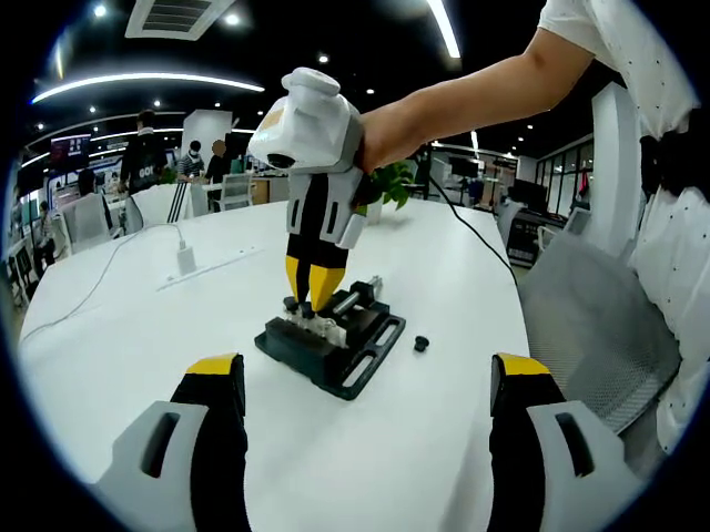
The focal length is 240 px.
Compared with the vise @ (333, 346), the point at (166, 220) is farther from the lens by 0.576 meters.
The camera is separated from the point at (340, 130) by 0.153 meters.
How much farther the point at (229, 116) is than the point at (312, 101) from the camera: 4.471 meters.
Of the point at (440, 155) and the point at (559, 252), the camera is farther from the point at (440, 155).
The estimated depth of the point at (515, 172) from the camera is 5.238 meters.
